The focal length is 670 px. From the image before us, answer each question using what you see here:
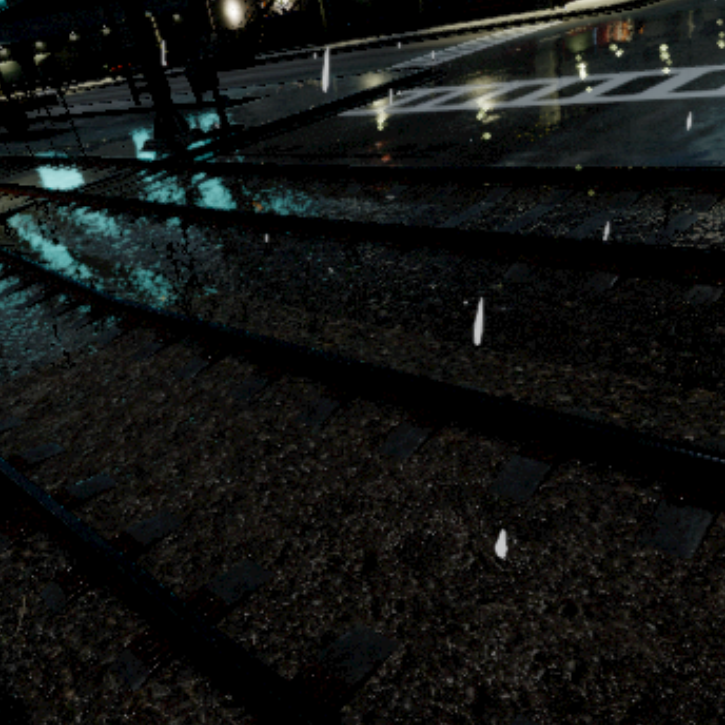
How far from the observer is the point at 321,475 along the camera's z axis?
406 centimetres

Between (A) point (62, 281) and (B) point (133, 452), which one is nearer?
(B) point (133, 452)

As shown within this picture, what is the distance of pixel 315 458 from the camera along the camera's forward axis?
4.23 m

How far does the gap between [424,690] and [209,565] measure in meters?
1.41

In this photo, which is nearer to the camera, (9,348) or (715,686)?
(715,686)

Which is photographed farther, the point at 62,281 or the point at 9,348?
the point at 62,281

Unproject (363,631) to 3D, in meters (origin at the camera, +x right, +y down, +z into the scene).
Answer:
(0.00, 1.20, 2.93)

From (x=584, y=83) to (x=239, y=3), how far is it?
53986 millimetres

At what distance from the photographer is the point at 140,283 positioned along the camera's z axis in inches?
332

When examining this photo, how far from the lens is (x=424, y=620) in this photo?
2.93m

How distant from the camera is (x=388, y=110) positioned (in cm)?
1720

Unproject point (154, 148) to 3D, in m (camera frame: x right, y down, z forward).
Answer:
(-4.96, -5.03, 16.28)

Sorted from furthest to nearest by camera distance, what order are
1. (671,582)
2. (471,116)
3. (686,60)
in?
1. (686,60)
2. (471,116)
3. (671,582)

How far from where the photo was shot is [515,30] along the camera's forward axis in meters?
29.9

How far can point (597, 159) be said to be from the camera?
31.7 feet

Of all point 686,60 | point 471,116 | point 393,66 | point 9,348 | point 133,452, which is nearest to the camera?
point 133,452

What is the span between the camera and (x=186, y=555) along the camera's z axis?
3628mm

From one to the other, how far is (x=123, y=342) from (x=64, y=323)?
1.32 meters

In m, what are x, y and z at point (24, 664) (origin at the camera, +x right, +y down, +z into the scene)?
(-1.65, 1.47, 3.16)

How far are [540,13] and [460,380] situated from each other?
32.2 m

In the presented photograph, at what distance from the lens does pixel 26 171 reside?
18.3 meters

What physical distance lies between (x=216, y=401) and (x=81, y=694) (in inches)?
101

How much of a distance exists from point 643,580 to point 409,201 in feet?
22.5
